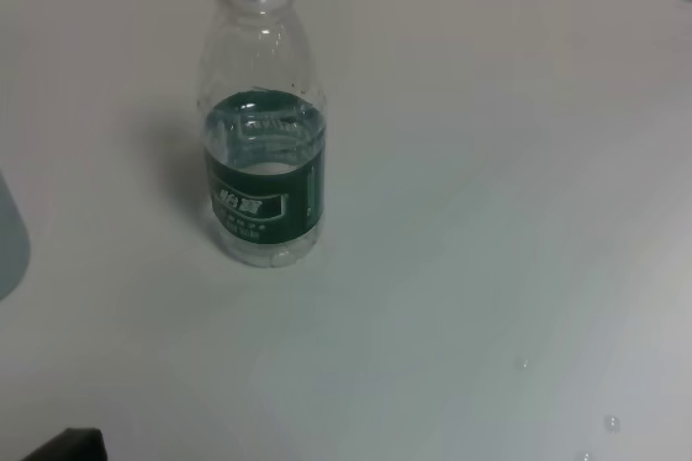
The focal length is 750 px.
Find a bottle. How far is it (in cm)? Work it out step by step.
Pixel: (262, 104)
Endpoints: (202, 133), (325, 133)
Apparent span = 325 - 202 = 123 px
Real span ≈ 5.5 cm
Distance from the camera = focal length * real span / apparent span = 750 * 5.5 / 123 = 33.5 cm
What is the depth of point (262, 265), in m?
0.398
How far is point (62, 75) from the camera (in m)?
0.476
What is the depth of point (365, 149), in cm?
46.5
